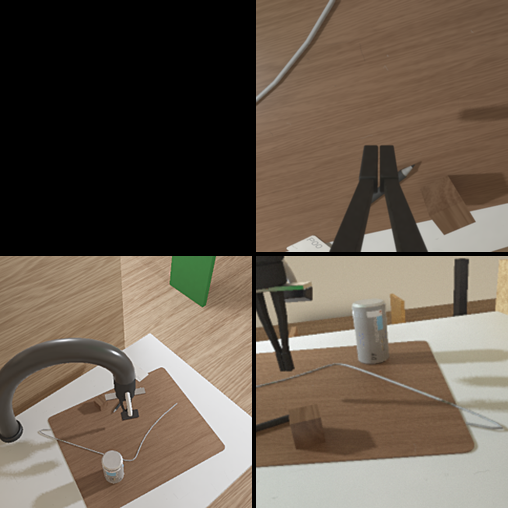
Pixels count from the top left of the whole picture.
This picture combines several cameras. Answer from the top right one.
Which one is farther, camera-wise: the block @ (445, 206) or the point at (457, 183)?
point at (457, 183)
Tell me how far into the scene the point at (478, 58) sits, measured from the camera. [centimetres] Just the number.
14.0
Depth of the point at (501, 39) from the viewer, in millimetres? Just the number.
134
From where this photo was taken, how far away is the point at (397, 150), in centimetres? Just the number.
17.5
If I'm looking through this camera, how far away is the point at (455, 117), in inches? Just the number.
6.4
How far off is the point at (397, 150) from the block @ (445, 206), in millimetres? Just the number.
75
